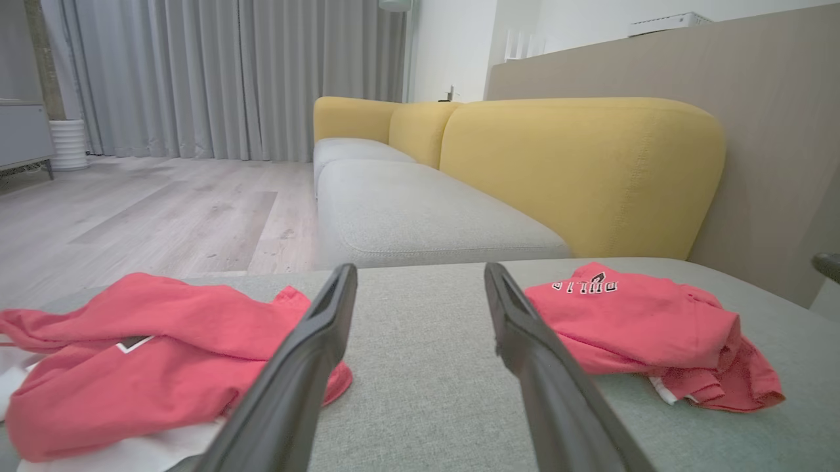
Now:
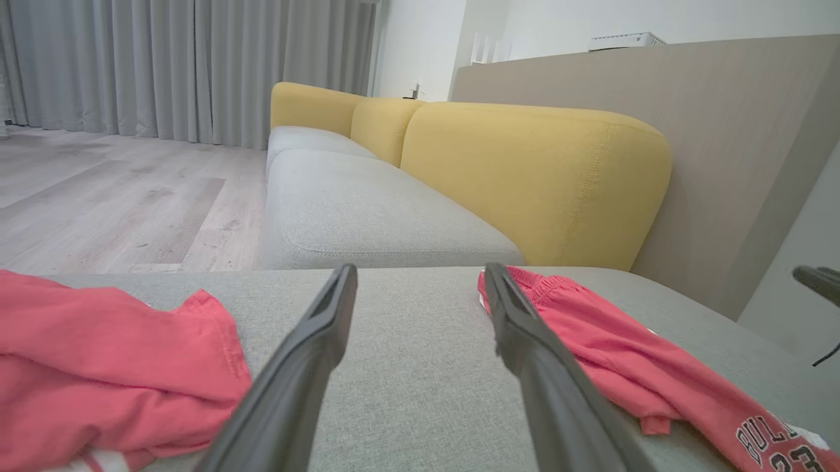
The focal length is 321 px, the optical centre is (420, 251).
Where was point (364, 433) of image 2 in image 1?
[440, 401]
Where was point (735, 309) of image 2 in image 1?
[806, 296]
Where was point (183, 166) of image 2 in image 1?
[239, 183]
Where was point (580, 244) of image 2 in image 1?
[630, 235]
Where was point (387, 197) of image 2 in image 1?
[432, 199]
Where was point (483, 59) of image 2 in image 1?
[517, 55]
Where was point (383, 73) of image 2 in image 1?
[417, 78]
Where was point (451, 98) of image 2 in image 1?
[487, 97]
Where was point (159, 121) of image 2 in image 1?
[214, 142]
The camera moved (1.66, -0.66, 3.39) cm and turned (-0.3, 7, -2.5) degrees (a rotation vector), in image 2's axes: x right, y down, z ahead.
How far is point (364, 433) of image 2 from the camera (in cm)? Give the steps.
Same point in image 1: (440, 401)
Lens distortion: small
Corrected for the turn = (440, 401) rotated by (0.3, -7, 2.5) degrees = (394, 399)
Disparity in y = 399 - 433 = -34 px
Pixels from centre = 399 - 251 = 148 px
Depth = (focal length * move down - pixels from centre * move ahead) / disparity = (321 * (-0.66) - 148 * 3.39) / (-34) = (-211.86 - 501.72) / (-34) = -713.58 / (-34) = 21.0 cm
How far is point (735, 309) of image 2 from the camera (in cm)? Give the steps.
Same point in image 1: (806, 296)
Lens distortion: too large to triangulate
Depth by eye ≈ 82.9 cm
